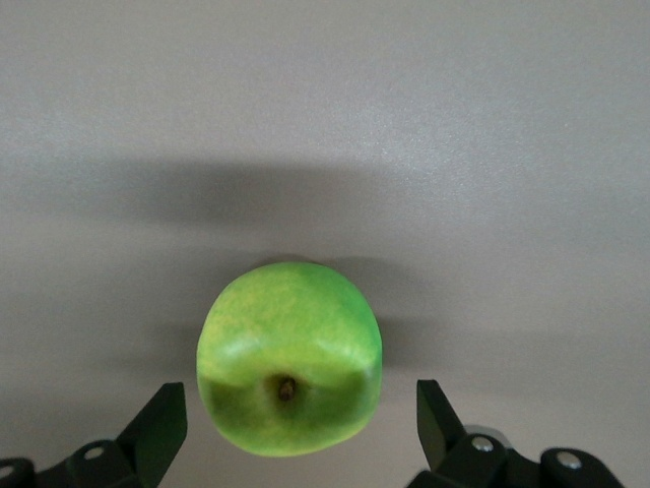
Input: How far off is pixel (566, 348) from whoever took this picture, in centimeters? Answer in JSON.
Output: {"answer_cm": 20.8}
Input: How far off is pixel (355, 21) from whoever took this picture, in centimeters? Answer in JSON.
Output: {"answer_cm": 18.1}
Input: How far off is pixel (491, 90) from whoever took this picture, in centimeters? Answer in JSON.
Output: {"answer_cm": 18.5}
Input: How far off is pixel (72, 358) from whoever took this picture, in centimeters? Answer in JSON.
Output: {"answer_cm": 21.6}
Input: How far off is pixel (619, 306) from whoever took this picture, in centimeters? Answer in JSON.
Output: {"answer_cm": 20.3}
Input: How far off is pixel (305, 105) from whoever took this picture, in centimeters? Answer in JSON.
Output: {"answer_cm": 18.8}
